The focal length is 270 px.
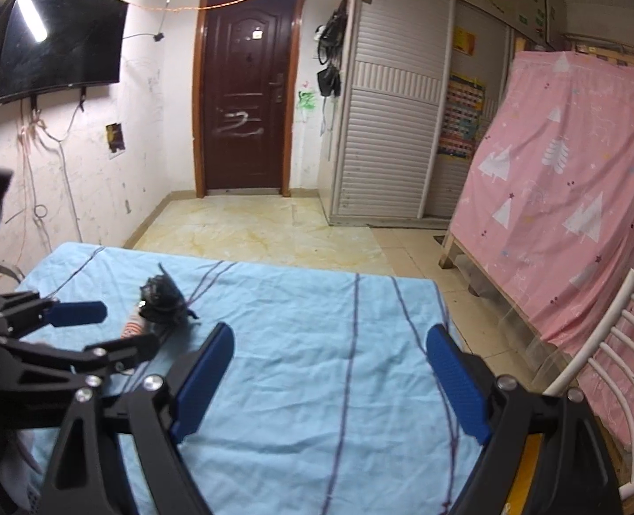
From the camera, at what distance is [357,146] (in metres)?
1.781

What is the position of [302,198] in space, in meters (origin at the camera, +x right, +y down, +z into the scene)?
(-0.136, -0.562, 2.539)

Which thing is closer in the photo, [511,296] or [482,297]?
[511,296]

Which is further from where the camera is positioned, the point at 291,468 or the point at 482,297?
the point at 482,297

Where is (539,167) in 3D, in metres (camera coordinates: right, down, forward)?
(1.064, -0.438, 0.929)

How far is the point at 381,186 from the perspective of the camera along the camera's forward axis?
1975 millimetres

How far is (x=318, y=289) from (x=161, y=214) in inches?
92.11

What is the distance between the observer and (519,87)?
985 mm

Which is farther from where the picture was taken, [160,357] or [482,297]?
[482,297]

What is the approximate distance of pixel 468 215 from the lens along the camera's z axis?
141.2 cm

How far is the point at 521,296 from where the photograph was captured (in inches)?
39.95

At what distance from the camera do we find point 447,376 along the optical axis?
0.289 feet

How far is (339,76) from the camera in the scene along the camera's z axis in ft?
5.002

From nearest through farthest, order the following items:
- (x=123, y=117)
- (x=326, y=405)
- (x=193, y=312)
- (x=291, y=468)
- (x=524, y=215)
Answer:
(x=291, y=468) < (x=326, y=405) < (x=193, y=312) < (x=524, y=215) < (x=123, y=117)

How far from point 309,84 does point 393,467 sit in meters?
2.487

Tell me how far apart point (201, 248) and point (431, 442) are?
180.6cm

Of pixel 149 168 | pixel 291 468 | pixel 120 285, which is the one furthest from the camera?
pixel 149 168

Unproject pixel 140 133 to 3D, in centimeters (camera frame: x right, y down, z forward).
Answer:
(-137.3, -95.3, 161.7)

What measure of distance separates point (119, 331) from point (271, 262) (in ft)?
4.750

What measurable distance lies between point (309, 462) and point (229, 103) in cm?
256.0

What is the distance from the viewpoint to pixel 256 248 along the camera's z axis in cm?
177.6

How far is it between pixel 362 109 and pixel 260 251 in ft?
3.863

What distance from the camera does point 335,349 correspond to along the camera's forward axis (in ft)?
0.734
